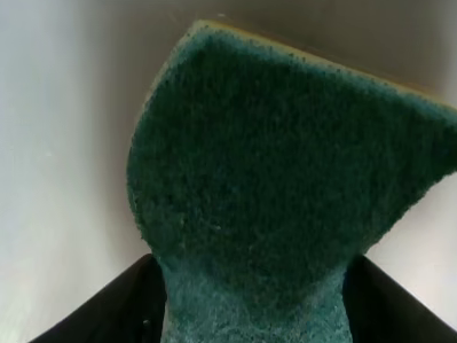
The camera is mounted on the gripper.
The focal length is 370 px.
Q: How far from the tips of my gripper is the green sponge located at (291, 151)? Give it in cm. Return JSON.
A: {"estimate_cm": 3.9}
